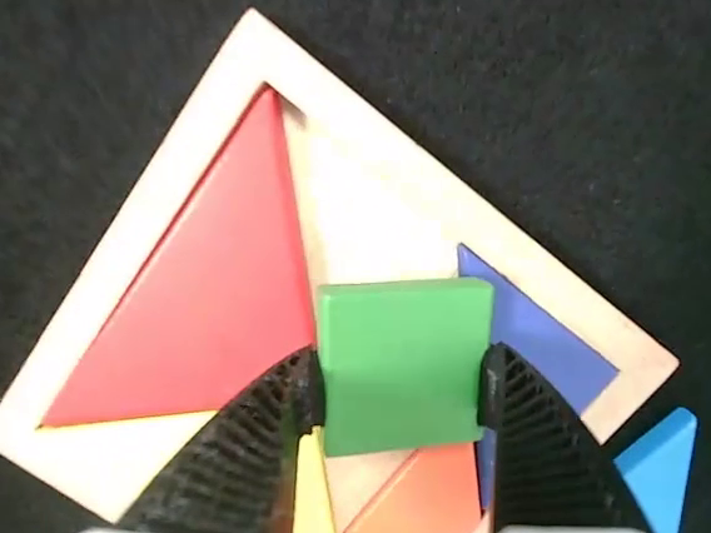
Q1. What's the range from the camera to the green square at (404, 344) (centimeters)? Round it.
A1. about 12 cm

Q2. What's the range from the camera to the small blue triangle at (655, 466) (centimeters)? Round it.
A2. about 14 cm

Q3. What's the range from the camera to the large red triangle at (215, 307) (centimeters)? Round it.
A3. about 14 cm

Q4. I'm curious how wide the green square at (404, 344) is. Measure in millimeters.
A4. about 35 mm

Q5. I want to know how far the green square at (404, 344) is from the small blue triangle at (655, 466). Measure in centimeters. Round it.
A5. about 7 cm

